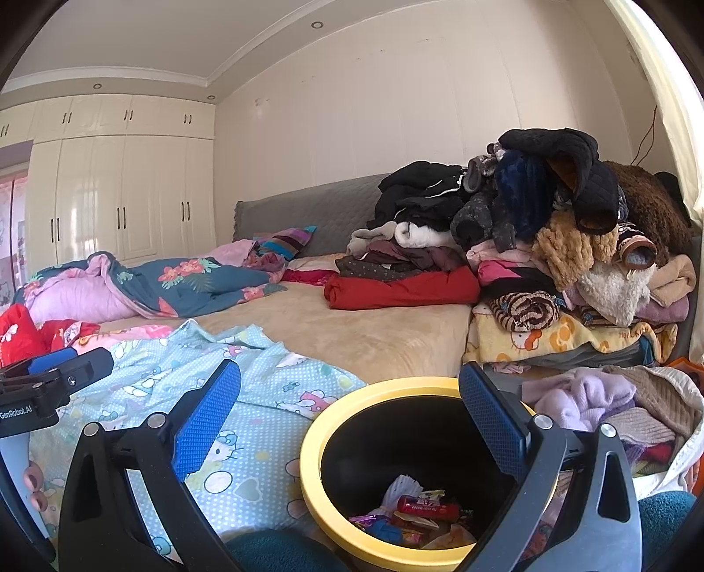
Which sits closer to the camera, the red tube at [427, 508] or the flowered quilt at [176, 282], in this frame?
the red tube
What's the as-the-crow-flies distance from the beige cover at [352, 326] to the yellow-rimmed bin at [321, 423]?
45.6 centimetres
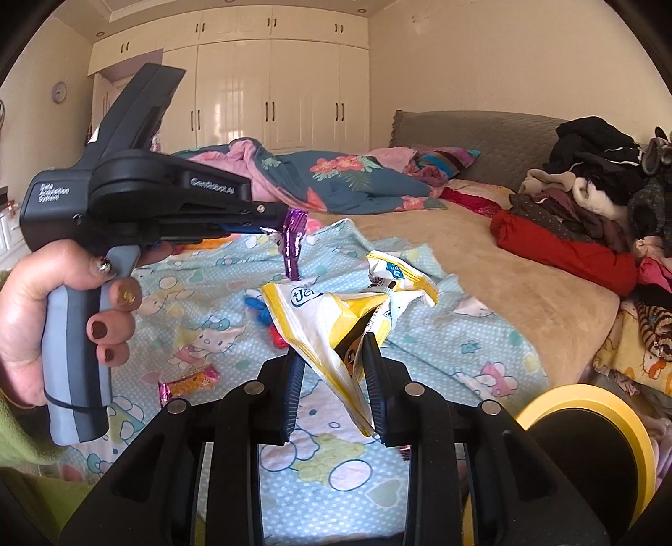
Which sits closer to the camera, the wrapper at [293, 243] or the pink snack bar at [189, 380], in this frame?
the wrapper
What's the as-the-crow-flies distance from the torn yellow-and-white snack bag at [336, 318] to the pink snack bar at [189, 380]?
20.2 centimetres
